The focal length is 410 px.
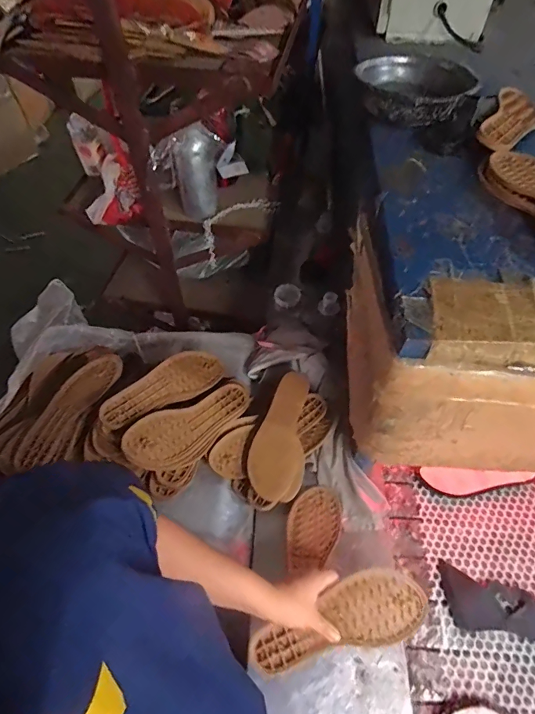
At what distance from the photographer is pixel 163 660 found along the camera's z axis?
0.213 m

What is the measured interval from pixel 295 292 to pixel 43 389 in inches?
24.04

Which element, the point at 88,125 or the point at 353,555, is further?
the point at 88,125

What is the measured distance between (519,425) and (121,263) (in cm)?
118.3

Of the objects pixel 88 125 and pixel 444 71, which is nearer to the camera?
pixel 444 71

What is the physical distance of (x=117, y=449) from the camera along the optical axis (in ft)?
2.198

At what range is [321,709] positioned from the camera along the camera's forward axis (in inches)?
22.41

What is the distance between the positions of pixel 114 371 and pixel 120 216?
1.228 ft

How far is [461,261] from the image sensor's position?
52.9 cm

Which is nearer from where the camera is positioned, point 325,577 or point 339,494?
point 325,577

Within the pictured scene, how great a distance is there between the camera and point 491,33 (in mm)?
1005

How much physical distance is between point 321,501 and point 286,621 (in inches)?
8.99

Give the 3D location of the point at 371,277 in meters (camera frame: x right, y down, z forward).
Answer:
(0.153, -0.117, 0.602)

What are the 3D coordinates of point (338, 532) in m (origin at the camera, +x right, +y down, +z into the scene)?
(0.121, 0.300, 0.696)

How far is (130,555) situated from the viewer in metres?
0.216

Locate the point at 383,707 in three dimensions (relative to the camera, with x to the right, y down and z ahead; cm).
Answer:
(16.3, 49.4, 57.2)

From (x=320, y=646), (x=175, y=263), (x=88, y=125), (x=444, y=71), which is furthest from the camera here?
(x=175, y=263)

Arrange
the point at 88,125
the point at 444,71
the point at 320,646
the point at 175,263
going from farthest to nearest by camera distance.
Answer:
the point at 175,263 > the point at 88,125 > the point at 444,71 > the point at 320,646

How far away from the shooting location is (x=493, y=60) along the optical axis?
0.921m

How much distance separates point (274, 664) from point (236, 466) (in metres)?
0.298

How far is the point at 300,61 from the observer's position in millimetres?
1161

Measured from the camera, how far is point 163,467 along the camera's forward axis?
0.678 metres

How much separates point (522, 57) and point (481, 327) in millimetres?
879
